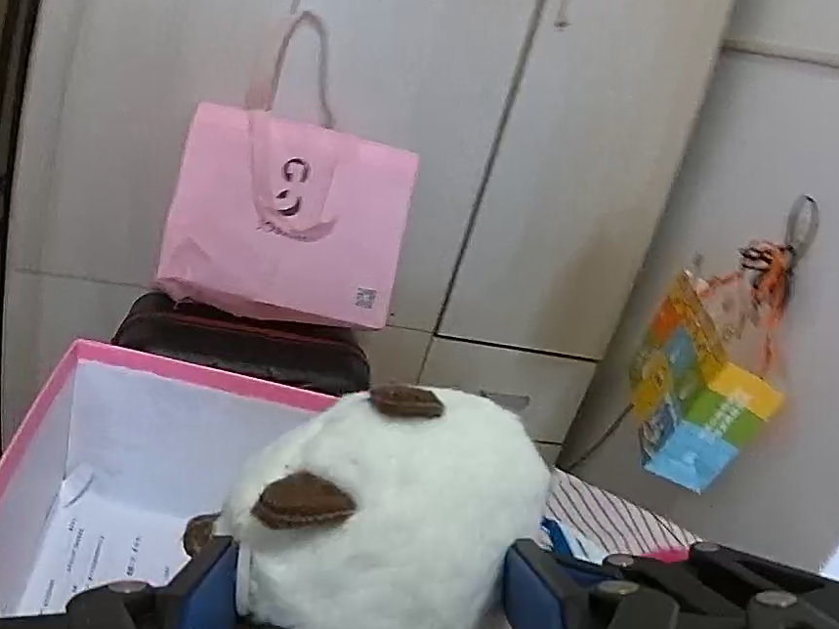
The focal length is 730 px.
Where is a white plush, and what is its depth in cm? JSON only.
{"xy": [394, 589], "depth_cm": 13.3}
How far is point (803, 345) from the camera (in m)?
0.853
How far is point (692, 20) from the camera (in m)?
1.025
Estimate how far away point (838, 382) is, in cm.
78.1
